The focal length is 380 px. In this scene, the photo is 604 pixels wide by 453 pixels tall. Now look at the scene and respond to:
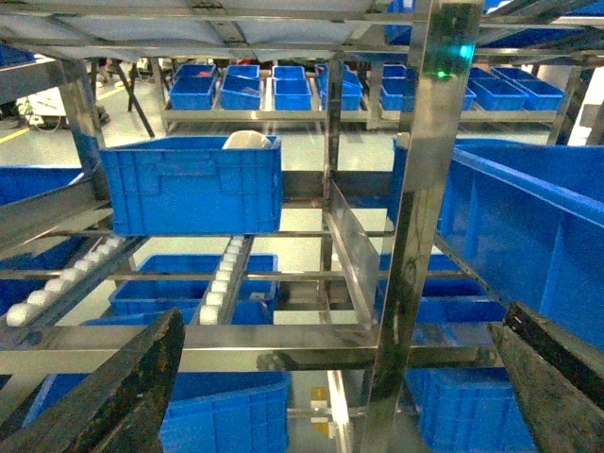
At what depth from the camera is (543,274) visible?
0.414m

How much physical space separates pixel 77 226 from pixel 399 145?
849mm

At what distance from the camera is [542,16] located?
1.703 ft

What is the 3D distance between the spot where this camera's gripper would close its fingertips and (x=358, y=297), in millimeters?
469

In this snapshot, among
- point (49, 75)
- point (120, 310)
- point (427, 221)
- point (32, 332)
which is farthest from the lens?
point (120, 310)

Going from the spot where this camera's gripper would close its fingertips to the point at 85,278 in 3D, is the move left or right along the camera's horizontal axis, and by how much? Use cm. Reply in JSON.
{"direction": "left", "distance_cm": 36.4}

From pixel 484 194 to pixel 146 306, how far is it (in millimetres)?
1024

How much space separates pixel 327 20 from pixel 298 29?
0.378 feet

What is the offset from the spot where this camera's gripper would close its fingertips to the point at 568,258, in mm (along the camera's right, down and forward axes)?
(241, -1, 273)

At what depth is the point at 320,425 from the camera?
102.3 centimetres

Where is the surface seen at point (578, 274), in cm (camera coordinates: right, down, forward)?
(25.2, 3.6, 36.3)

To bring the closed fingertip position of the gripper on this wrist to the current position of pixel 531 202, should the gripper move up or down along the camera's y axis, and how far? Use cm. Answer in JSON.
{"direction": "up", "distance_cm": 6.0}

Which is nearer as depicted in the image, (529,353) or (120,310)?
(529,353)

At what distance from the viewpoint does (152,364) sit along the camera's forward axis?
0.081m

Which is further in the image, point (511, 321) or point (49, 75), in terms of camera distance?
point (49, 75)

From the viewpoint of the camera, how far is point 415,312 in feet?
1.336

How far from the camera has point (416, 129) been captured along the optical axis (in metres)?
0.307

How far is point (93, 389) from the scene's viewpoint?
0.070 m

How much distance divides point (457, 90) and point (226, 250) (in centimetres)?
50.5

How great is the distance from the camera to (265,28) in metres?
0.593

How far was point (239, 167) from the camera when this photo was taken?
69.5 centimetres

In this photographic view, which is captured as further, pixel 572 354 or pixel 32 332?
pixel 32 332

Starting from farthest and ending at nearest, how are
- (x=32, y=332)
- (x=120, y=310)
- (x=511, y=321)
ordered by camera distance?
(x=120, y=310) → (x=32, y=332) → (x=511, y=321)

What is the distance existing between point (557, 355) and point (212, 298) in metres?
0.492

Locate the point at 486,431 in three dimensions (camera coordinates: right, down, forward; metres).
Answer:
(0.319, 0.359, 0.701)

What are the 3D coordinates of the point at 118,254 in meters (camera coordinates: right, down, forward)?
(-0.354, 0.033, 0.699)

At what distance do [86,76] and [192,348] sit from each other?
82.5 centimetres
